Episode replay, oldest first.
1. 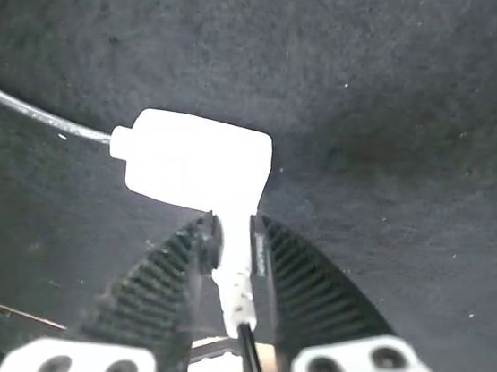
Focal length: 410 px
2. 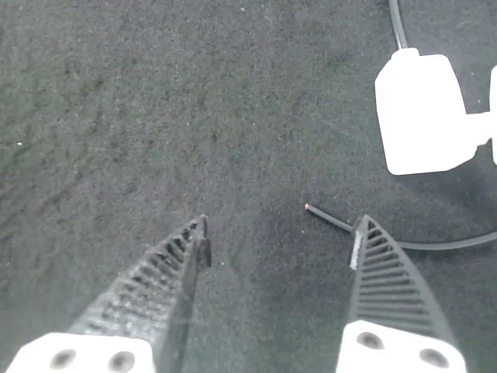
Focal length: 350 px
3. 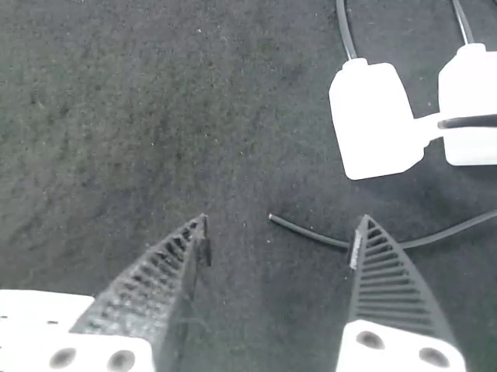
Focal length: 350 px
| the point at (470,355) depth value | 6 inches |
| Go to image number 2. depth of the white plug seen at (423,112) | 6 inches |
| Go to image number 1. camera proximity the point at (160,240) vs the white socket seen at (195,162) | the white socket seen at (195,162) |
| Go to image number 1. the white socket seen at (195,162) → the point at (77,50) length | 2 inches |
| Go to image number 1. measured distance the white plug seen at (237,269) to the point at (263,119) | 2 inches |
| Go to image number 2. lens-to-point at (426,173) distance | 6 inches |
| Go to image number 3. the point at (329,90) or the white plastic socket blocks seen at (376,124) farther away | the point at (329,90) |
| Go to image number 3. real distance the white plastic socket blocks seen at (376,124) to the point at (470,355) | 4 inches |
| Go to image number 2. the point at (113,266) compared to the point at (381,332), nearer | the point at (381,332) |
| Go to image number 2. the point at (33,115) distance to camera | 7 inches |
